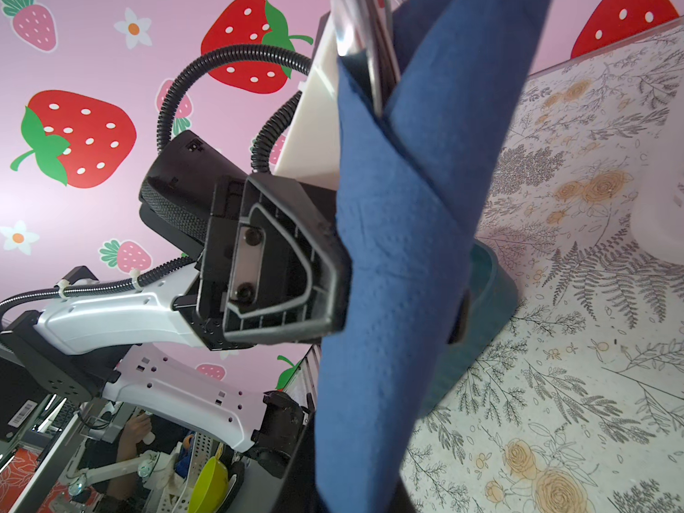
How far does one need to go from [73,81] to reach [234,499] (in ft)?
2.83

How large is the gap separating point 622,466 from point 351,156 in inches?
12.46

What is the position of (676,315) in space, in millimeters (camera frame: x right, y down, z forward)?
(273, 45, 251)

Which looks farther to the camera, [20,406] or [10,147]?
[20,406]

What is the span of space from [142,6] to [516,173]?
0.73 m

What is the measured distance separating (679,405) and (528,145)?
1.335 feet

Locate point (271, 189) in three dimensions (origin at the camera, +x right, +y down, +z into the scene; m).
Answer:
(-0.024, -0.022, 0.107)

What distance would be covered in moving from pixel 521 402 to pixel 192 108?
0.71 m

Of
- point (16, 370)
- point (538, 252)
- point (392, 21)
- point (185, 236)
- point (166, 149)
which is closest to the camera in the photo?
point (392, 21)

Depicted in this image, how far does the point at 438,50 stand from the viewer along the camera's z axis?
0.165ft

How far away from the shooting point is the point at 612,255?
31.6 centimetres

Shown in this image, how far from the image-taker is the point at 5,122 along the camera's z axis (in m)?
0.55

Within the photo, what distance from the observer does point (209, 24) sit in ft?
1.97

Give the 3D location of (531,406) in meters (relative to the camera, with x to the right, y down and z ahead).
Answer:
(0.187, 0.138, 0.304)

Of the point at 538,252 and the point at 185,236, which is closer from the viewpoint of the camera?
the point at 185,236

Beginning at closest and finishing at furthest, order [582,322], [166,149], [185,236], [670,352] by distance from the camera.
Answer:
[166,149] < [185,236] < [670,352] < [582,322]

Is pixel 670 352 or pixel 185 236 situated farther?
pixel 670 352

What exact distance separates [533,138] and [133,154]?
0.75 metres

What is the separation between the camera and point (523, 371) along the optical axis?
0.33m

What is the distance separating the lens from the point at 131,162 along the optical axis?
61.5 centimetres

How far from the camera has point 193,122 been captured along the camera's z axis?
24.75 inches

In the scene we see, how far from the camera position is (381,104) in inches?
2.28

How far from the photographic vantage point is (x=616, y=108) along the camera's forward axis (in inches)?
16.06
